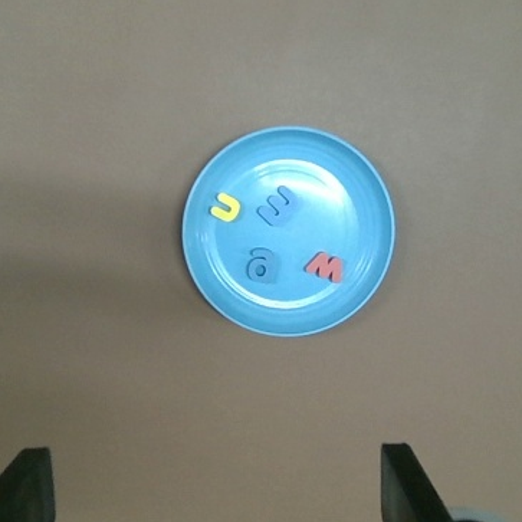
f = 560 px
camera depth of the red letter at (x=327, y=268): 53.9cm.
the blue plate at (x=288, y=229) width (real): 19.6cm.
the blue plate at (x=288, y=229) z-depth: 53.5cm.
